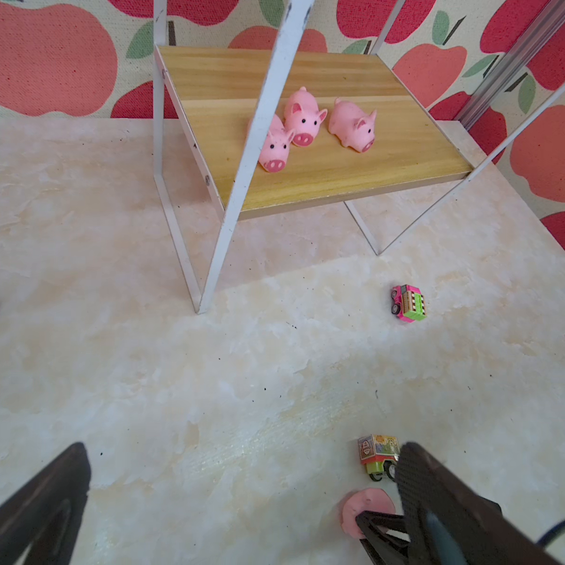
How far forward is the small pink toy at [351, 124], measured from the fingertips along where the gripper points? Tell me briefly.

24.8cm along the approach axis.

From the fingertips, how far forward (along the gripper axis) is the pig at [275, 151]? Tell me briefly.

Looks like 19.8cm.

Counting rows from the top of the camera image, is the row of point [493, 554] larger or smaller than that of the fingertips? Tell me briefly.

The row number is larger for point [493, 554].

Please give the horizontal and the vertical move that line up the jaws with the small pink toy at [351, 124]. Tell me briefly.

Just 9.9cm right and 7.4cm up.

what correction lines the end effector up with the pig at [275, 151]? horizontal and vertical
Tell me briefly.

2.7cm right and 5.8cm up.

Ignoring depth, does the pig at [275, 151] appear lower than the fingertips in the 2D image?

No.

